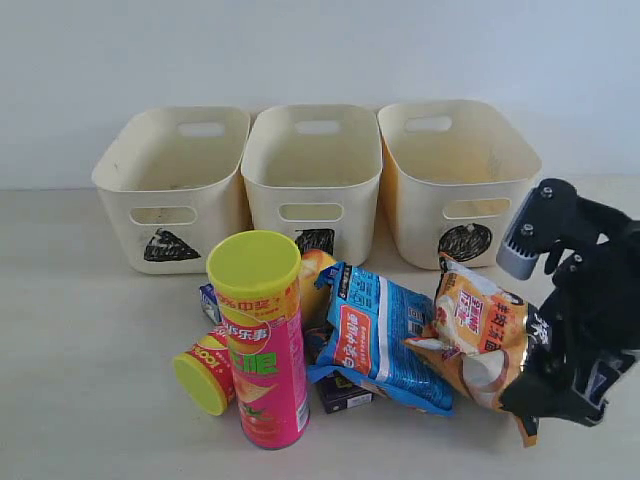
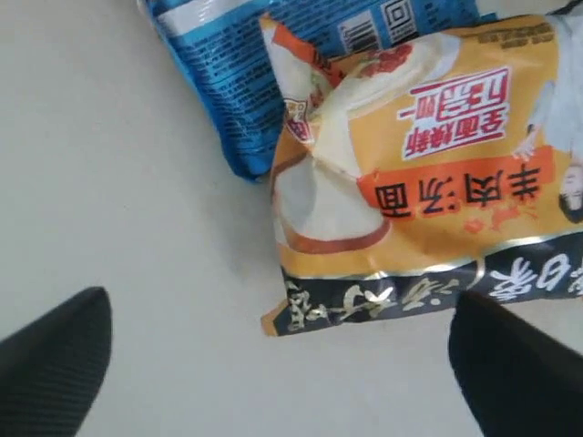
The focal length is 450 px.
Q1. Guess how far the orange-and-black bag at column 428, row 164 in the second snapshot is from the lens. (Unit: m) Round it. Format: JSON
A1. {"result_m": 0.18}

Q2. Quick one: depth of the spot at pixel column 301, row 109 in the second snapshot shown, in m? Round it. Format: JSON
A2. {"result_m": 0.17}

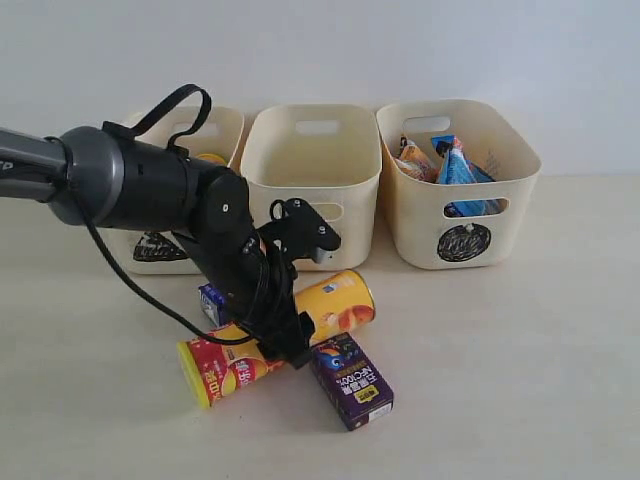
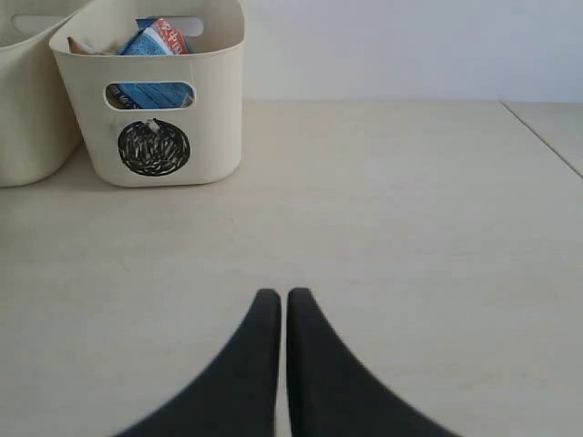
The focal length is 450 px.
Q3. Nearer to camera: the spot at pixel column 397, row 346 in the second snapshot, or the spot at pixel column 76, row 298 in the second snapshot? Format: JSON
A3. {"result": "spot at pixel column 76, row 298 in the second snapshot"}

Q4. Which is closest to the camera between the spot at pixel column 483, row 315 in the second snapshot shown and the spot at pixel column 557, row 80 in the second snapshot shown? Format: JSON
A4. {"result": "spot at pixel column 483, row 315 in the second snapshot shown"}

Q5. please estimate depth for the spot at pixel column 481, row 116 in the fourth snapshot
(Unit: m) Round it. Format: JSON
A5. {"result_m": 0.64}

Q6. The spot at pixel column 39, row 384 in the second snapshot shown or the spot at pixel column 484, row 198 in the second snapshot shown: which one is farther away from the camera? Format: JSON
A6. {"result": "spot at pixel column 484, row 198 in the second snapshot shown"}

